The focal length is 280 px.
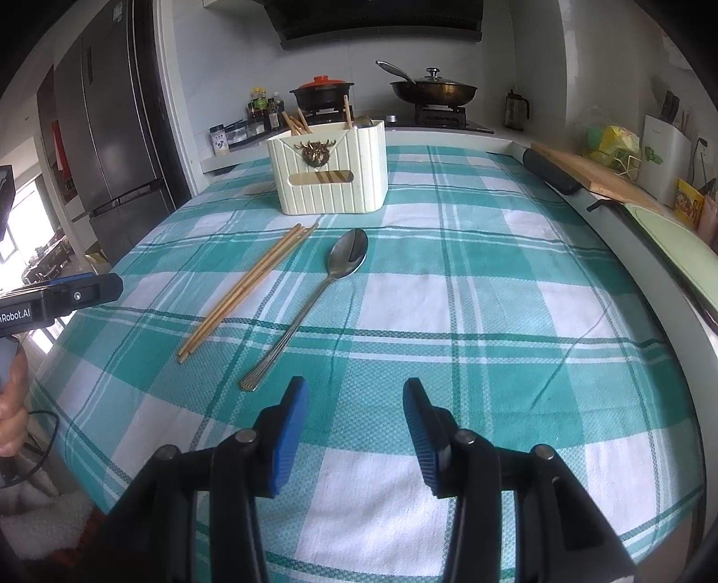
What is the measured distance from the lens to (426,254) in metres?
0.29

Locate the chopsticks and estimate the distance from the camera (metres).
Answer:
(248, 289), 0.272 metres

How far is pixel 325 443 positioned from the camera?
158mm

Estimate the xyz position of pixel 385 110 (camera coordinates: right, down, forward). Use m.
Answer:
(0.147, -0.942, 1.043)

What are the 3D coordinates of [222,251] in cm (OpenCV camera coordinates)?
(-18.7, -8.3, 35.3)

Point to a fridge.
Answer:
(107, 135)

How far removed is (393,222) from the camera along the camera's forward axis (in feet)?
1.16

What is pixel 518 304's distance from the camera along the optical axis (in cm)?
22.4

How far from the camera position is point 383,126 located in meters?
0.34

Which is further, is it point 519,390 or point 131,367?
point 131,367

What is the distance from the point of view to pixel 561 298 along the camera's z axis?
22.2 centimetres

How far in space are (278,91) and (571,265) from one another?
4.703 feet

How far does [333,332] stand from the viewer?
0.737 ft

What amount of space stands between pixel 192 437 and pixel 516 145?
0.88 meters

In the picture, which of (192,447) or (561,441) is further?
(192,447)

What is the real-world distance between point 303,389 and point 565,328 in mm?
230

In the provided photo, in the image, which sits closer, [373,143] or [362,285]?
[362,285]

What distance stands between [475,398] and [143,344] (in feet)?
1.05

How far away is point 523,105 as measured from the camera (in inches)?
29.46
